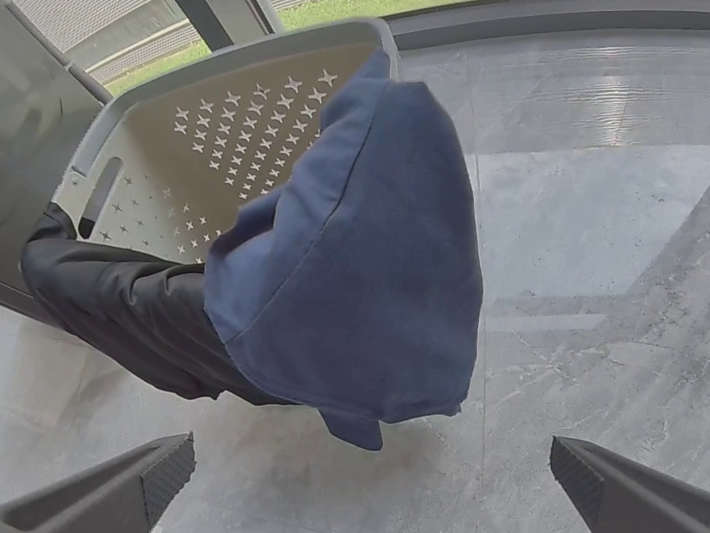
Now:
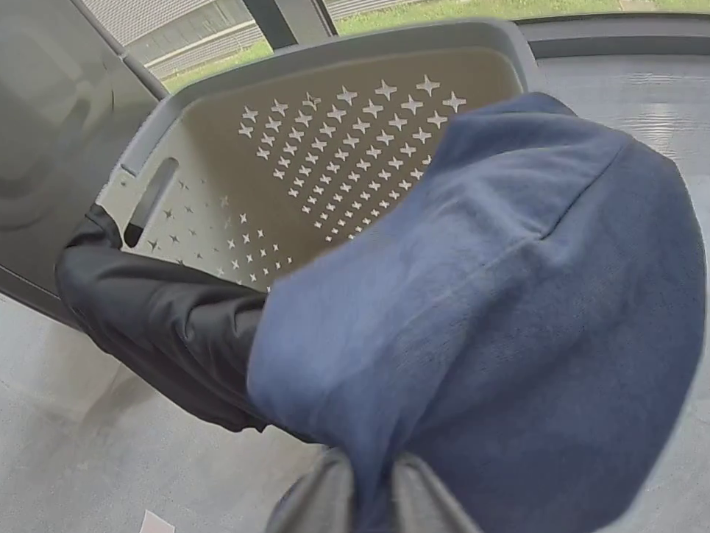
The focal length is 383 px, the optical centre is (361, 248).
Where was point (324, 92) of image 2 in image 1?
[243, 90]
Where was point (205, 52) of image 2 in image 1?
[148, 53]
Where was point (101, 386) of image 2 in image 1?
[72, 382]
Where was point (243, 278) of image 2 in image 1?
[188, 260]
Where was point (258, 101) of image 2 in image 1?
[188, 102]
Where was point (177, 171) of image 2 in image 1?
[122, 168]
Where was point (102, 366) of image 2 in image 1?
[70, 363]
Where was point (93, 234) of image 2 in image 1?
[51, 228]
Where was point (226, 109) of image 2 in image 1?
[160, 110]
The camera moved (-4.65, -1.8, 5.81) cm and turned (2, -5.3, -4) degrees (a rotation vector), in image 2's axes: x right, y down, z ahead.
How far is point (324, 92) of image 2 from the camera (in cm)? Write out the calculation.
Same point in image 1: (243, 90)
Lens distortion: too large to triangulate
Depth ≈ 35.8 cm
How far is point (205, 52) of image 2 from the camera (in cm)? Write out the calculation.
Same point in image 1: (148, 53)
Lens distortion: too large to triangulate
Depth ≈ 96.8 cm
